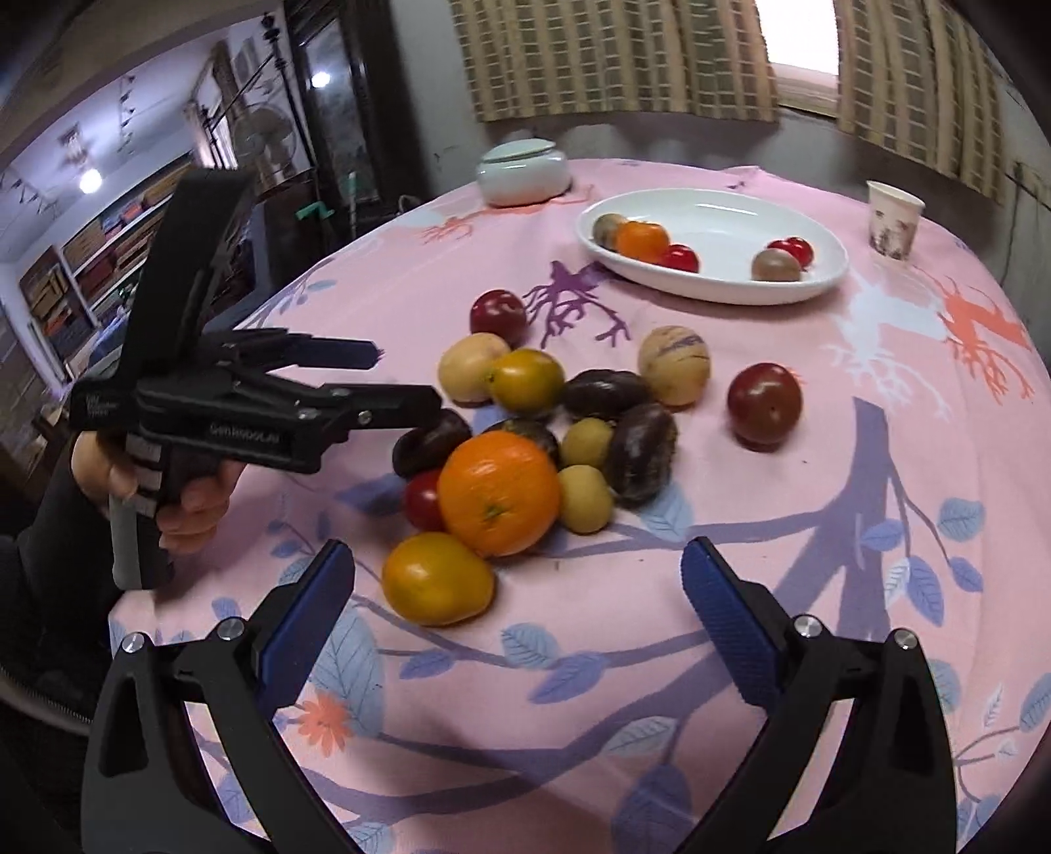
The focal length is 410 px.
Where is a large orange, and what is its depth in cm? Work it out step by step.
Position in the image: (498, 485)
Edges: (450, 456), (548, 529)
Span in pixels = sqrt((548 - 450)^2 + (529 - 456)^2) = 122 px
Actual span ≈ 4.4 cm
Distance from the camera = focal length * actual span / span in pixels = 410 * 4.4 / 122 = 14.8 cm
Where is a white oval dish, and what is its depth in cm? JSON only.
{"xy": [724, 226], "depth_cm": 34.7}
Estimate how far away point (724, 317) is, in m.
0.25
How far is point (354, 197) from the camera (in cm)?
140.2
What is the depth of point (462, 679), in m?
0.13
